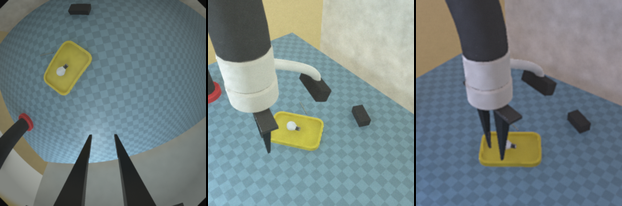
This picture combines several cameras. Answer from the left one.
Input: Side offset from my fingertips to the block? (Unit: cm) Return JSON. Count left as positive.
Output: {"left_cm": 6.1}
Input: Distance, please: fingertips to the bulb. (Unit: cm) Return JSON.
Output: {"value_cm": 19.0}
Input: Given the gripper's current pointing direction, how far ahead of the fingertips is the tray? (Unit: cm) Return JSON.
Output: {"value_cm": 14.5}
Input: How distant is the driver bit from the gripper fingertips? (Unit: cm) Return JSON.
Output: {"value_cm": 27.2}
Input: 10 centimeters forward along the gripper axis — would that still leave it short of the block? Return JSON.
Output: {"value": true}
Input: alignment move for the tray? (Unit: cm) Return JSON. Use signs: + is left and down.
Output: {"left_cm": 8.3, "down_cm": -9.1}
